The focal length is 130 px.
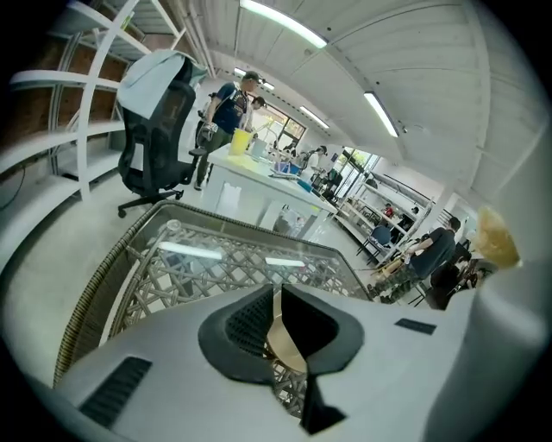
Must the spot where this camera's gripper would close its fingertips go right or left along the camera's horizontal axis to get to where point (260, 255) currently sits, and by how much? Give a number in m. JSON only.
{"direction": "left", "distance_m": 0.046}

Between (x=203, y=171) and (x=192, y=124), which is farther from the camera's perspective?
(x=192, y=124)

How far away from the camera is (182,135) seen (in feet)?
8.679

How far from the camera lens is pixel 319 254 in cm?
42.9

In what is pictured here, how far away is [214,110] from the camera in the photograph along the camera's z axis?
1117mm

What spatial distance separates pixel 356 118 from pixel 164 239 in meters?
4.301

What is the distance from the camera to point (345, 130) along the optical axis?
3.476m

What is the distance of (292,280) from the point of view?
0.936 feet

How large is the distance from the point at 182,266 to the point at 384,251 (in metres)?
3.197

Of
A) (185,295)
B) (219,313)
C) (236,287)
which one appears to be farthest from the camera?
(236,287)

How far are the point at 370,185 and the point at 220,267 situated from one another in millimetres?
4231

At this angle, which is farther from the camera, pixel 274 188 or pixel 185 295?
pixel 274 188

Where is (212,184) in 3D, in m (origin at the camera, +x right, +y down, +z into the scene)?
(-0.221, -0.124, 0.415)

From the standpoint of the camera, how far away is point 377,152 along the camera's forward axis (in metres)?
3.303

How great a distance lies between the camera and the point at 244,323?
0.067 metres

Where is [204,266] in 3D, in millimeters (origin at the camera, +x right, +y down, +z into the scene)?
(-130, 84, 212)

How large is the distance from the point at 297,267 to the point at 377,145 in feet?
15.228

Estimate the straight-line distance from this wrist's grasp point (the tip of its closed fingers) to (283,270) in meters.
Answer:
0.202

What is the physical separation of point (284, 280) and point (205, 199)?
0.383 metres

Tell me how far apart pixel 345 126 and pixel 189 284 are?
488.0 cm

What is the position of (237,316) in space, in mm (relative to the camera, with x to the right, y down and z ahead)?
(-23, 57, 65)

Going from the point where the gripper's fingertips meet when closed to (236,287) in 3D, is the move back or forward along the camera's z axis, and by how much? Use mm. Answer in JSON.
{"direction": "forward", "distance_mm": 102}

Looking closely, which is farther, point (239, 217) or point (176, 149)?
point (239, 217)

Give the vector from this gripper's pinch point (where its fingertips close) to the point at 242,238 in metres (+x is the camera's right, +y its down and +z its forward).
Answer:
(-0.093, -0.007, 0.208)

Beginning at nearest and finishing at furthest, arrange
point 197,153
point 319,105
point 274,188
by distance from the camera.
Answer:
point 274,188 < point 197,153 < point 319,105

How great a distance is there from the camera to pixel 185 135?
2722 mm

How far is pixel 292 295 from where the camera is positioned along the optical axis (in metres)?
0.086
